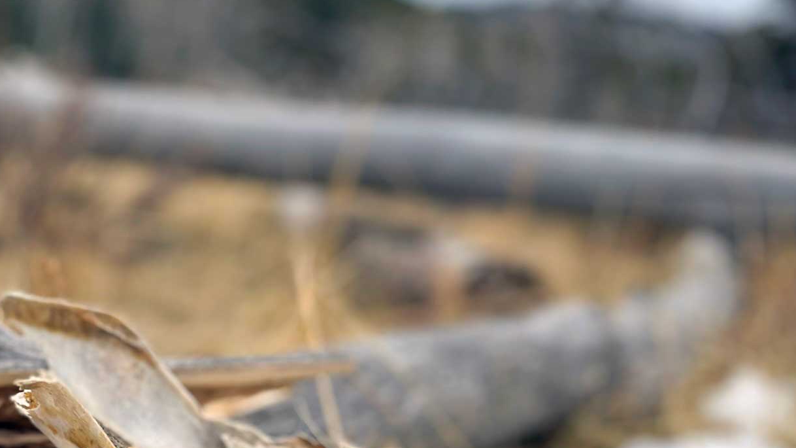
The point at (77, 321) and the weathered gray log seen at (514, 365) sit about 439 mm from each other.
Measured point to point, the point at (170, 439) and the point at (66, 322) are 52 mm apart.
The depth at the weathered gray log seen at (514, 365) is 783 mm.
Seen from the camera, the point at (66, 322) lies at a depth of 395 mm.
The photo places the point at (51, 403) at a depth of 322 mm.
Measured from the camera, the point at (77, 321) is 394 mm away.
The distance from the camera to the point at (170, 439) is 389 mm.
